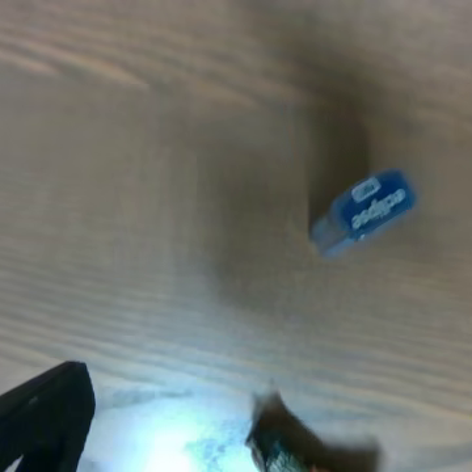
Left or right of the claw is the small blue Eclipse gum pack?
right
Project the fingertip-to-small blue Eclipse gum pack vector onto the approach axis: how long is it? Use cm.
10.7
